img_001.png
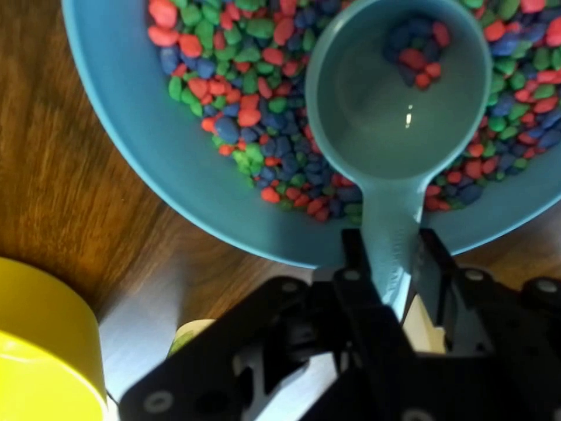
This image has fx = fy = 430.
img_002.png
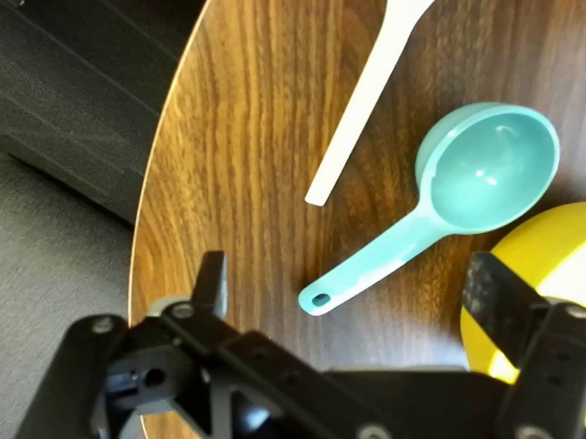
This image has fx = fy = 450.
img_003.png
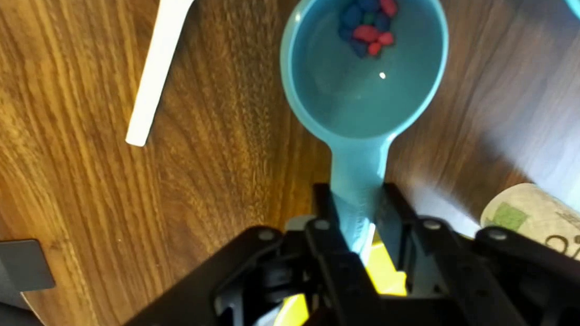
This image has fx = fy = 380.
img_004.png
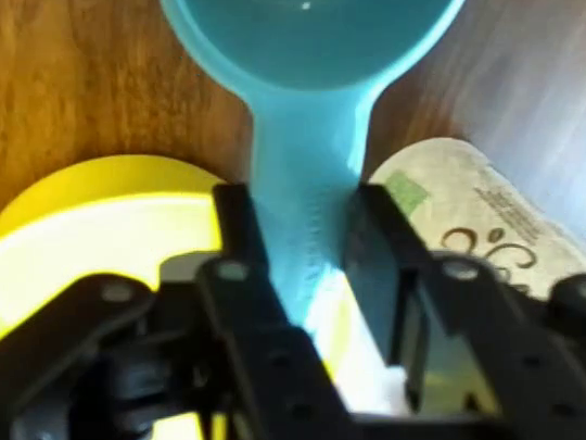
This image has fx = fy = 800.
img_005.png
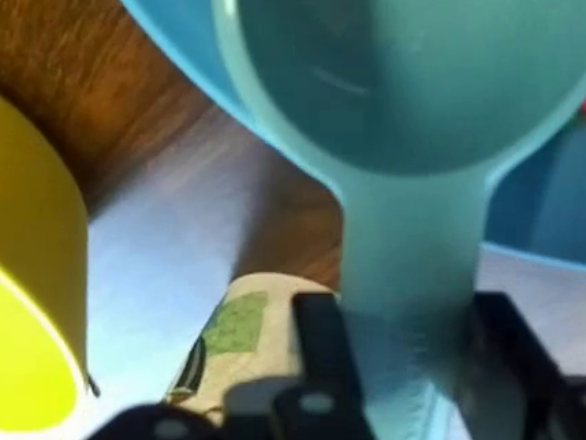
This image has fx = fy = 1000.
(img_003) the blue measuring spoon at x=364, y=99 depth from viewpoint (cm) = 16.7
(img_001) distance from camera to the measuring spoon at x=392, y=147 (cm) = 15.9
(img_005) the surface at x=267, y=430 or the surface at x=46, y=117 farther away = surface at x=46, y=117
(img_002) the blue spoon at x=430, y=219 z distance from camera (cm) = 21.7
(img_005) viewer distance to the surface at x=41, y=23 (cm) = 28.6
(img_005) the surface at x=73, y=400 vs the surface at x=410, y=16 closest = surface at x=410, y=16
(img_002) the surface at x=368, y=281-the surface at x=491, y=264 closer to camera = surface at x=491, y=264
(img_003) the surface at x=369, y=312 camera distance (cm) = 8.0
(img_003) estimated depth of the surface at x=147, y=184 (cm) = 25.5
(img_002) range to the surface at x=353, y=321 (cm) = 26.9
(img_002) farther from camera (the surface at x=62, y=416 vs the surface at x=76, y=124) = surface at x=76, y=124
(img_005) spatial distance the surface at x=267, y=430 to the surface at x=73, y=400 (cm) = 21.2
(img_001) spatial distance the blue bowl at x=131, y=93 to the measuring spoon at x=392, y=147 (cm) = 9.4
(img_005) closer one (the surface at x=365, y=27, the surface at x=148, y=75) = surface at x=365, y=27
